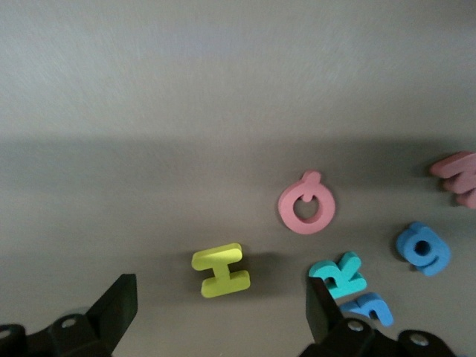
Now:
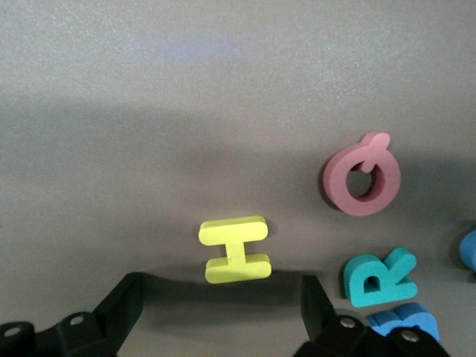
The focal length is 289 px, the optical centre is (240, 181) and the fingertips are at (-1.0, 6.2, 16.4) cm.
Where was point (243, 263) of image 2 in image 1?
[228, 280]
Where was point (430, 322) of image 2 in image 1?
[383, 307]
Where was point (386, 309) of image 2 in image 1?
[348, 301]
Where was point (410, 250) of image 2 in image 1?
[356, 252]
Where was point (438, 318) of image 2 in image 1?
[389, 303]
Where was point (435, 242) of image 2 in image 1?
[376, 244]
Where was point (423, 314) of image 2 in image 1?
[376, 301]
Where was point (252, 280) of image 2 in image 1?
[237, 291]
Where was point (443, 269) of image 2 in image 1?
[387, 263]
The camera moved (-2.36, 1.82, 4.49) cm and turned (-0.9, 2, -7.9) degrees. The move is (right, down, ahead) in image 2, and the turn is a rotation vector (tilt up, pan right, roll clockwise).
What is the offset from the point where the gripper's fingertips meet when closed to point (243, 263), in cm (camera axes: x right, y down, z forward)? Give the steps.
Same point in image 1: (228, 280)
Lens distortion: small
With the camera's turn undone = (228, 280) rotated by (0.9, -2, 7.9) degrees = (205, 272)
Shift in x = 205 - 243 = -38 px
Pixels from centre = 205 - 240 = -35 px
Depth = (focal length * move right - pixels from centre * move ahead) / shift = (289 * (-2.36) - (-35) * 4.49) / (-38) = (-682.04 - (-157.15)) / (-38) = -524.89 / (-38) = 13.8 cm
Right of the camera = (x - centre x) * depth / focal length = (243 - 240) * 13.8 / 289 = 0.1 cm
Down from the camera = (y - centre y) * depth / focal length = (263 - 181) * 13.8 / 289 = 3.9 cm
From the fingertips = (right, down, depth) - fingertips = (0.1, 3.9, 13.8) - (-1.0, 6.2, 16.4) = (1.1, -2.3, -2.6) cm
Between the fingers? no
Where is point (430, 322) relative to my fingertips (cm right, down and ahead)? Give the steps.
Same point in image 1: (383, 307)
Lens distortion: small
With the camera's turn undone = (383, 307) rotated by (0.9, -2, 7.9) degrees = (352, 317)
Shift in x = 352 - 430 = -78 px
Pixels from centre = 352 - 240 = 112 px
Depth = (focal length * move right - pixels from centre * move ahead) / shift = (289 * (-2.36) - 112 * 4.49) / (-78) = (-682.04 - 502.88) / (-78) = -1184.92 / (-78) = 15.2 cm
Right of the camera = (x - centre x) * depth / focal length = (430 - 240) * 15.2 / 289 = 10.0 cm
Down from the camera = (y - centre y) * depth / focal length = (322 - 181) * 15.2 / 289 = 7.4 cm
From the fingertips = (right, down, depth) - fingertips = (10.0, 7.4, 15.2) - (-1.0, 6.2, 16.4) = (11.0, 1.2, -1.2) cm
Between the fingers? no
